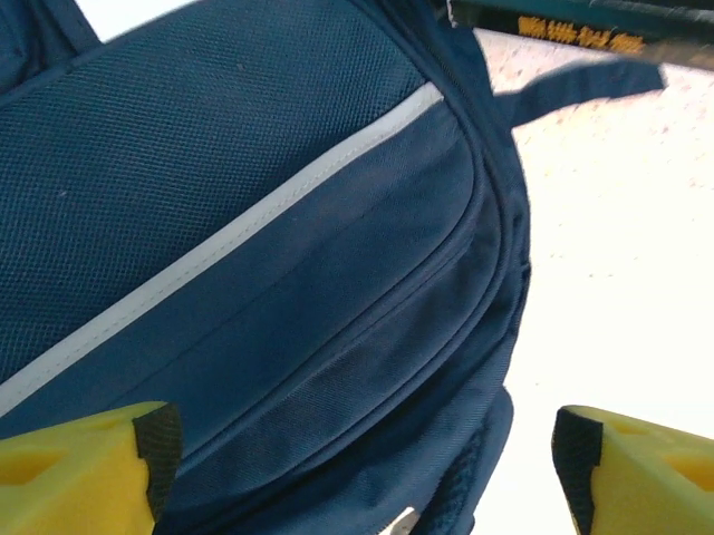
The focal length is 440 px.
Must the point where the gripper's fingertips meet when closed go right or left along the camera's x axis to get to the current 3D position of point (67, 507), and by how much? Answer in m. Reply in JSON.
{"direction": "left", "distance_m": 0.042}

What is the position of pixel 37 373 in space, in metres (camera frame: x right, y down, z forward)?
(-0.111, 0.037, 0.149)

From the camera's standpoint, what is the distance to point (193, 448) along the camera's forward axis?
0.486ft

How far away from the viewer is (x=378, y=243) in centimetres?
16.8

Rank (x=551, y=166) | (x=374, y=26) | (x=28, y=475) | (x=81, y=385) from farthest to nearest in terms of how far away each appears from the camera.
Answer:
(x=551, y=166), (x=374, y=26), (x=81, y=385), (x=28, y=475)

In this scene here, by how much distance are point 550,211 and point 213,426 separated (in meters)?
0.21

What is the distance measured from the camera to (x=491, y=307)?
18.4 cm

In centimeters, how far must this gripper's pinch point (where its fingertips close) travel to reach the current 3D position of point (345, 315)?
6.8

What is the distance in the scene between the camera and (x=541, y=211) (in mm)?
254

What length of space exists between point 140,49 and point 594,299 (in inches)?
10.32

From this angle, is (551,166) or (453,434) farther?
(551,166)

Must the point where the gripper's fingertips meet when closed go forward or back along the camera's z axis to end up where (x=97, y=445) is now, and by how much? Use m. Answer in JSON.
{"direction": "back", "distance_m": 0.023}

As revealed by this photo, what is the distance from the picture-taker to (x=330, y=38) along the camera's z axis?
0.639 ft

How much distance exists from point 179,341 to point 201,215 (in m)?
0.05

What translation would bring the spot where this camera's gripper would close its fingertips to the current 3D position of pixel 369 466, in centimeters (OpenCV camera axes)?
(0.4, 4.0, 6.9)

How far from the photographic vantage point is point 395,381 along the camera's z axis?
0.17 m

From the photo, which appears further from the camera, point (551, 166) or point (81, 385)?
point (551, 166)

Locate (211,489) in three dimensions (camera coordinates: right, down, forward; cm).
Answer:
(-5.2, 8.0, 15.5)

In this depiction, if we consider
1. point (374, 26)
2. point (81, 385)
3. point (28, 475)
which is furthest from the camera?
point (374, 26)

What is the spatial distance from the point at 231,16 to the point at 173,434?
0.18m

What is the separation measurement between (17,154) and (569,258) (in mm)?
270

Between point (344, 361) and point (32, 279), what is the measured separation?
117 mm

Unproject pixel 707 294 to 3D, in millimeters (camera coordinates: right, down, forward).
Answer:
(213, 17, 261)

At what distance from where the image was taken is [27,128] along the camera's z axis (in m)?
0.16

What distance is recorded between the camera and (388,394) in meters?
0.17

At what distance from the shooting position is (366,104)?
0.607 feet
